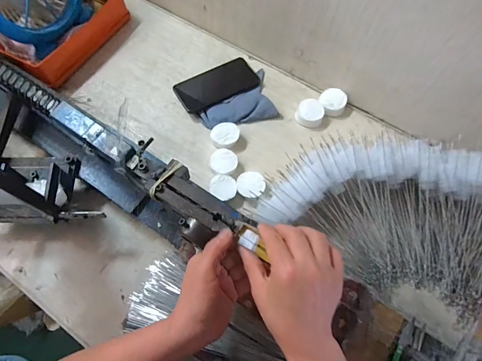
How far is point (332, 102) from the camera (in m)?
0.574
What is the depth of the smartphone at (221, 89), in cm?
60.1
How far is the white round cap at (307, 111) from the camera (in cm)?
58.1
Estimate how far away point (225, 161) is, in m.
0.539
